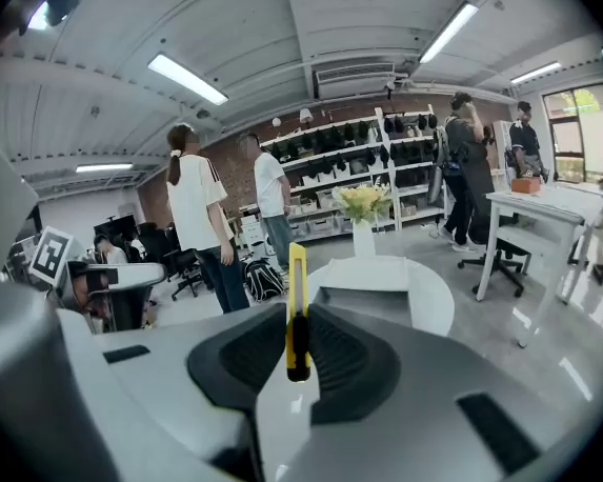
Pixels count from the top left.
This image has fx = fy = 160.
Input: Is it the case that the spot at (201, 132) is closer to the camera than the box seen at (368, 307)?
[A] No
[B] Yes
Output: A
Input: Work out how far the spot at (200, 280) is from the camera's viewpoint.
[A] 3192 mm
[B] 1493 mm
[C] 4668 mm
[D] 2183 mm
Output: D
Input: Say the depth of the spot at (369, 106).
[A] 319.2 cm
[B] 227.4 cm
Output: B
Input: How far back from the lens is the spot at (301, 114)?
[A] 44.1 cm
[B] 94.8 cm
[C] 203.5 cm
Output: C
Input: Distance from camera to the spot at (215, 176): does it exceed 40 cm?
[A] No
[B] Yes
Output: B
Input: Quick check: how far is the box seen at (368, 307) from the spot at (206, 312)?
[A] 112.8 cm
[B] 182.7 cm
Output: B
